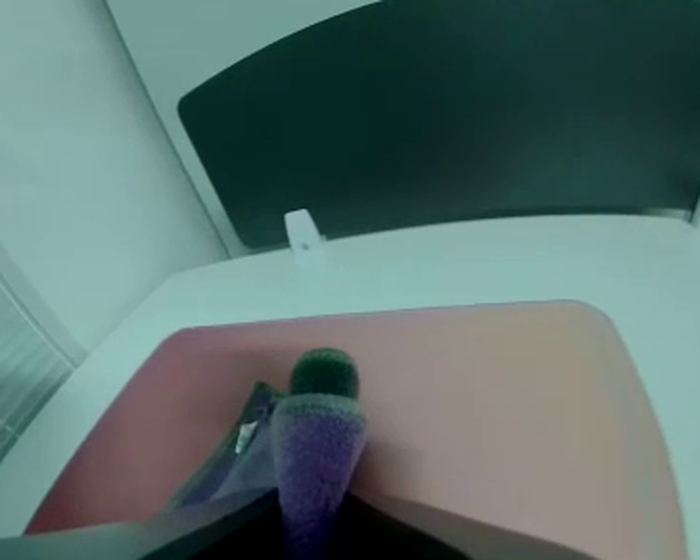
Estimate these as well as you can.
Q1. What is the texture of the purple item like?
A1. It looks fuzzy and soft, like knitted or terry fabric.

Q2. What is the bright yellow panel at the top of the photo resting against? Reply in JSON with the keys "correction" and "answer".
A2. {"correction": "The panel at the top is dark green, not bright yellow.", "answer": "It appears to be up against a pale surface."}

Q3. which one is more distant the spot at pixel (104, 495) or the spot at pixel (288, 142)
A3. spot at pixel (288, 142)

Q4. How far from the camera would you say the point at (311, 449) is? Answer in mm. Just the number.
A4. 76

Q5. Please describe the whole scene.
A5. A purple fuzzy item with a dark green rounded end lies on a pinkish, rounded panel set in a white surface, possibly a chair seat. Behind it is a large dark green panel with a small white piece near its lower edge. The photo has a greenish tint, and dark shapes that may be part of the gripper show at the bottom.

